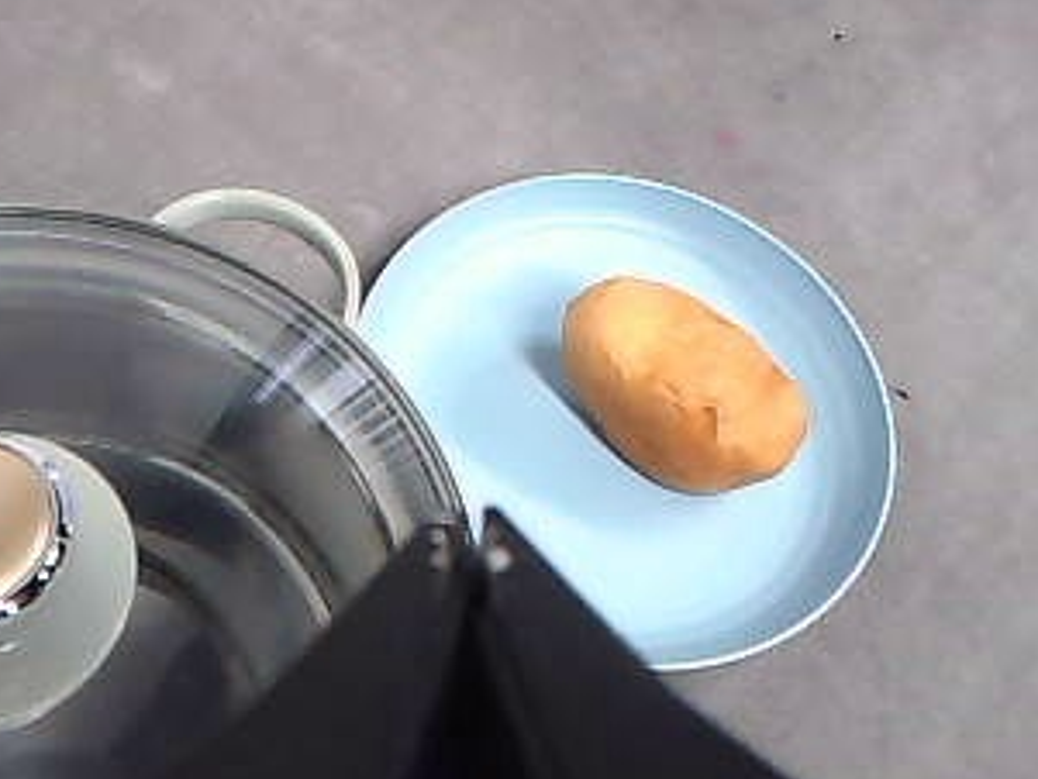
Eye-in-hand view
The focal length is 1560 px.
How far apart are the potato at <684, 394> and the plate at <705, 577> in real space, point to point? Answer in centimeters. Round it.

approx. 7 centimeters

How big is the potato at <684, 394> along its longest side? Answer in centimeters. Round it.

approx. 9 centimeters

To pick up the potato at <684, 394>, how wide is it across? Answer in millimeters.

approx. 62 millimeters

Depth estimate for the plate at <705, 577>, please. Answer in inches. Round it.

approx. 22 inches

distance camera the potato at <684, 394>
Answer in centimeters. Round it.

approx. 53 centimeters

